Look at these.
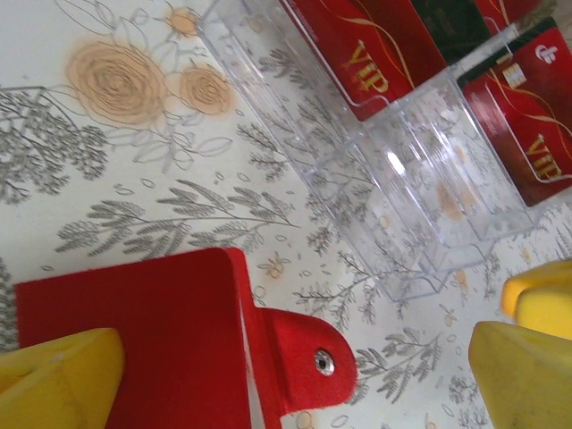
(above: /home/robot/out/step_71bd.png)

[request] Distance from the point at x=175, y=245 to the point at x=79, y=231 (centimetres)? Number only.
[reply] 3.7
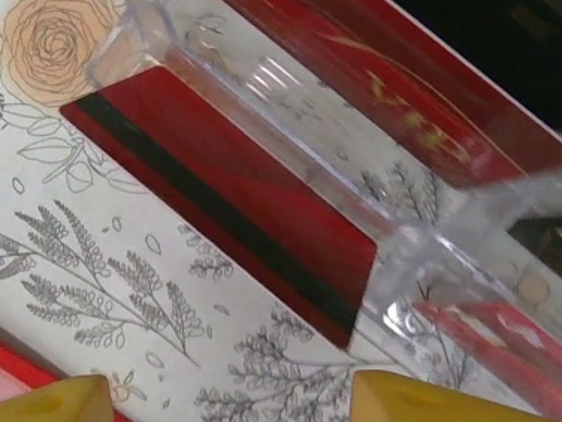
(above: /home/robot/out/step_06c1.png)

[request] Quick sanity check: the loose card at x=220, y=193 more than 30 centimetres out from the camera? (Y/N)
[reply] N
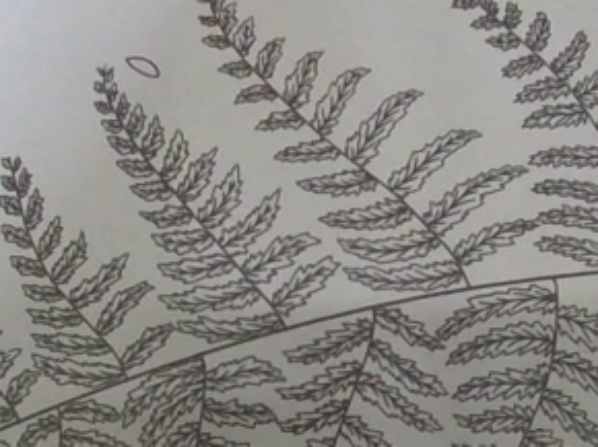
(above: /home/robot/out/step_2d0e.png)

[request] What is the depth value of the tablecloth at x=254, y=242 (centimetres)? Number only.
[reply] 10.8
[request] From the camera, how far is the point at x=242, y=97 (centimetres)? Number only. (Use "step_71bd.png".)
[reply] 19.1
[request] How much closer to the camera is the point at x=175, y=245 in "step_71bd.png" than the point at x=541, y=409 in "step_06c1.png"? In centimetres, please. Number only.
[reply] 2.6
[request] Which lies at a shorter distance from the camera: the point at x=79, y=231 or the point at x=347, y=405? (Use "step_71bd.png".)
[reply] point at x=79, y=231
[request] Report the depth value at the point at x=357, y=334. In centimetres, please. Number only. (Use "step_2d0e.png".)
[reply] 10.4
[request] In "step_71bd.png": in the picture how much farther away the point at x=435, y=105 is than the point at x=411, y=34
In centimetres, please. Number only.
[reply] 2.9
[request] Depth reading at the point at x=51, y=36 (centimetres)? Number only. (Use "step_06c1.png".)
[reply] 17.5
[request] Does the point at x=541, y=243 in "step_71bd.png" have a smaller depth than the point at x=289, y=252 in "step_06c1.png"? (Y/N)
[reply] N
